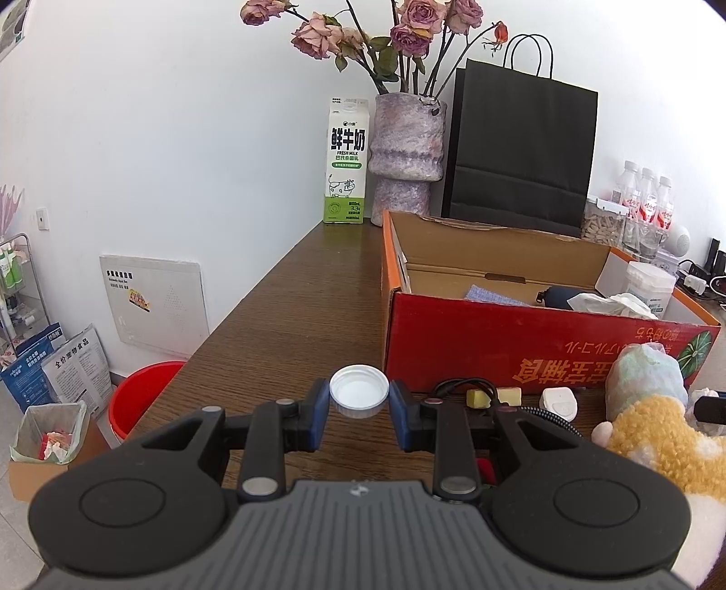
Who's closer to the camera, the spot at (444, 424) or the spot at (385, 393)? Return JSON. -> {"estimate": "spot at (444, 424)"}
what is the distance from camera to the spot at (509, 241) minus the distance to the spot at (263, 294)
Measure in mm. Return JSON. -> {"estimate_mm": 54}
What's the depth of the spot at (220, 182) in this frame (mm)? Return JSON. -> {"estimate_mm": 698}
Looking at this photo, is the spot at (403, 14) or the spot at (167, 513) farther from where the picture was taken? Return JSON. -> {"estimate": "spot at (403, 14)"}
